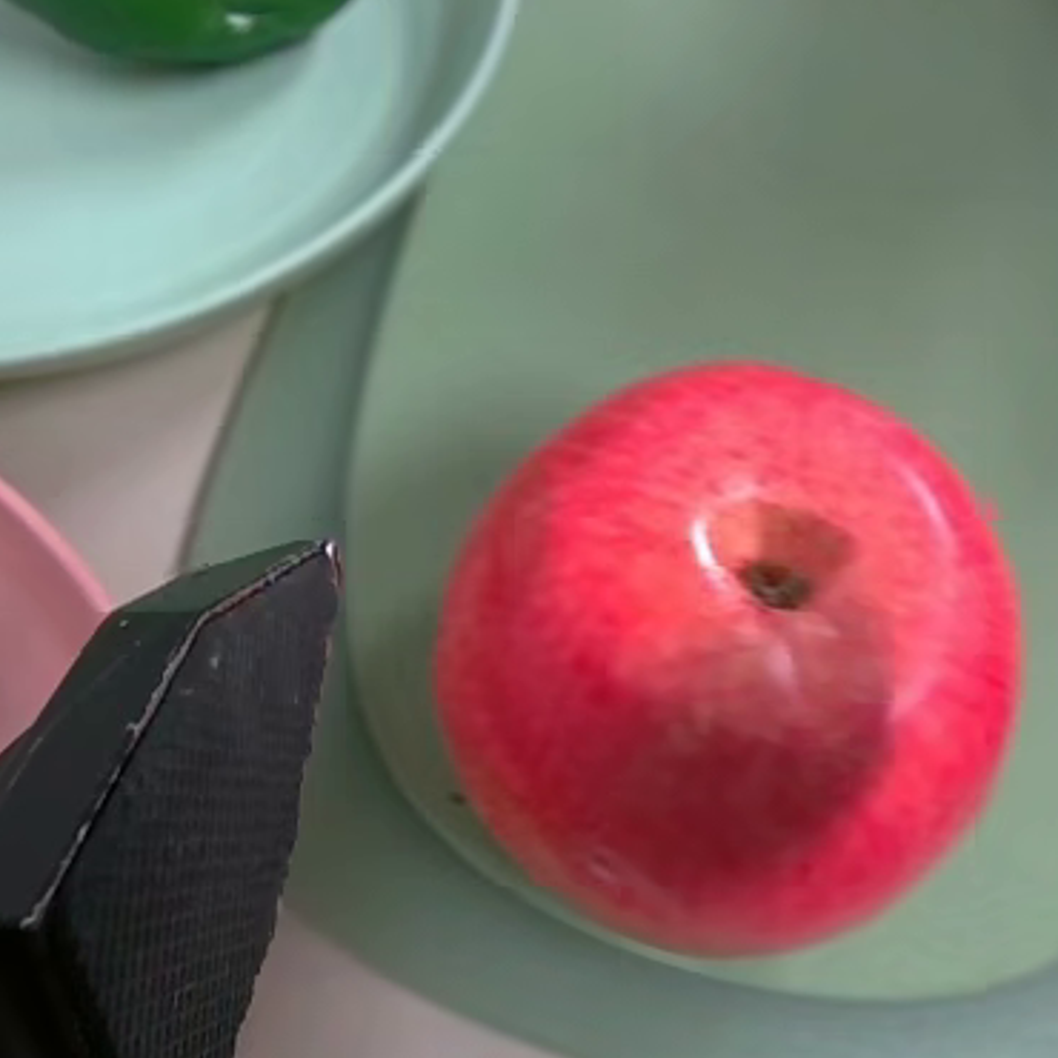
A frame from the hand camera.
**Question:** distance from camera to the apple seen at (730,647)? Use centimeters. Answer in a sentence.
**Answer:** The apple seen at (730,647) lies at roughly 12.3 centimeters from the camera.

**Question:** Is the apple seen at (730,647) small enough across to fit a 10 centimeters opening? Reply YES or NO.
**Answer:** YES

